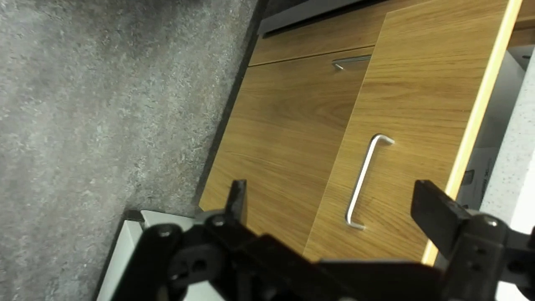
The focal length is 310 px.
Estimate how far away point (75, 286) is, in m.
0.870
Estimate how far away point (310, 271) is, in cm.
8.3
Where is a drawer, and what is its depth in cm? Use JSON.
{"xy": [431, 73], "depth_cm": 32.8}
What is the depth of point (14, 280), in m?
0.807
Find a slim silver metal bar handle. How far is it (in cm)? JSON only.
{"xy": [379, 137], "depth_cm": 33.4}
